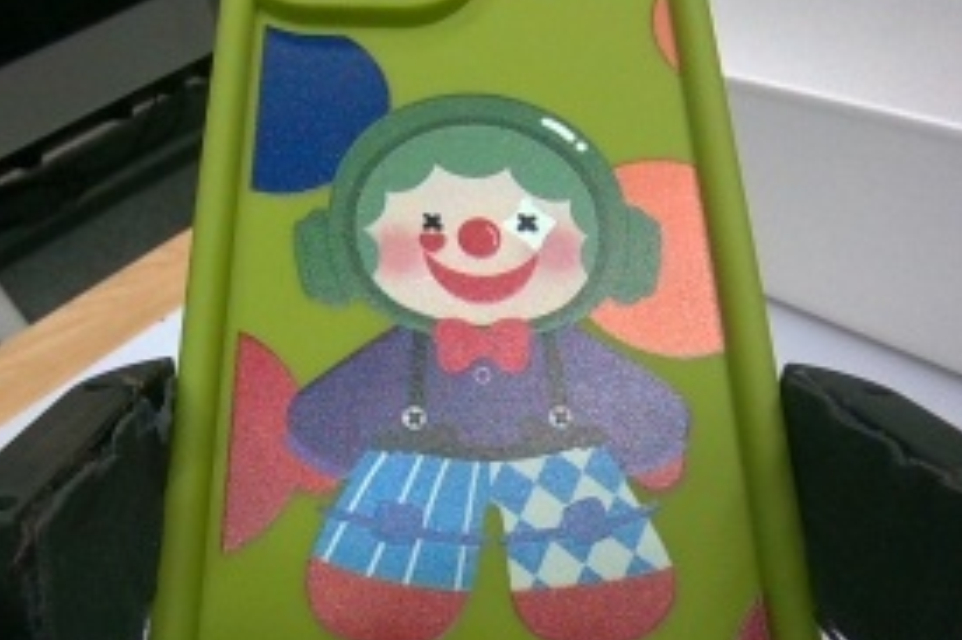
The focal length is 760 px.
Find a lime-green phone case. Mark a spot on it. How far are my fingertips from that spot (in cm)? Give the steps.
Where the fingertips would meet: at (467, 432), depth ≈ 11.4 cm
Lime-green phone case: at (481, 599), depth ≈ 8.1 cm
Forward = object depth - fingertip depth = 8.1 - 11.4 = -3.3 cm
Right of the fingertips ≈ -0.1 cm
Down from the fingertips ≈ 1.6 cm
Straight-line distance = √(forward² + right² + down²) = √((-3.3)² + (-0.1)² + 1.6²) = 3.7 cm
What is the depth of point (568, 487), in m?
0.085
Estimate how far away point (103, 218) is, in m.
1.760
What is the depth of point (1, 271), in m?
1.688
